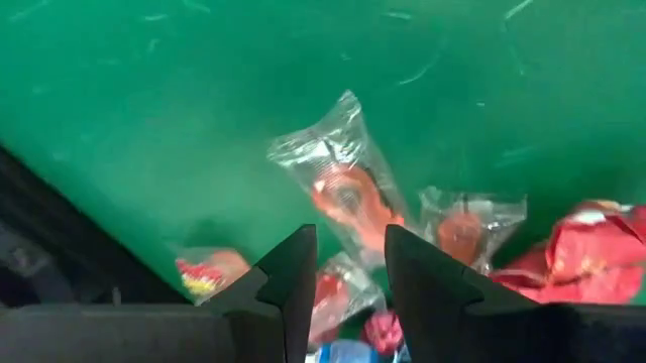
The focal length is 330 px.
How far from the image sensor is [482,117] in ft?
0.396

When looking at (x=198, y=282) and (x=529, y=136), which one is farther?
(x=198, y=282)

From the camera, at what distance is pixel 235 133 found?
0.416 ft

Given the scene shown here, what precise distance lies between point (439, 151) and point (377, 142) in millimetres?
25

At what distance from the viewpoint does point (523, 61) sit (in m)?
0.111

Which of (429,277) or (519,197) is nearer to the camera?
(429,277)

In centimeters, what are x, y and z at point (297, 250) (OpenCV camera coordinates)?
(-0.7, 1.7, 8.3)

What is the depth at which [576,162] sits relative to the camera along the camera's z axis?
12.8cm

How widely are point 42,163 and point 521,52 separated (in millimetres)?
189

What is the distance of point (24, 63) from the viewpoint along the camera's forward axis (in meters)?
0.116

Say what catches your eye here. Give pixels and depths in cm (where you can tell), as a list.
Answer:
- red packet (596, 251): 12.3 cm
- clear-wrapped orange-red candy (343, 187)

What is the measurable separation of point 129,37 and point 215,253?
0.310ft

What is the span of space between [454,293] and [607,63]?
0.348 feet

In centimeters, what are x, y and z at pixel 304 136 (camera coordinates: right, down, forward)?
(-0.8, -1.8, 12.7)

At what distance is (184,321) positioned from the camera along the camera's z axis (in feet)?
0.114

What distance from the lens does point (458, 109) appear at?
4.71 inches

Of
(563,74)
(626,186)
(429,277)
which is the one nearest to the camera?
(429,277)

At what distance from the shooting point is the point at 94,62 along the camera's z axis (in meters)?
0.115
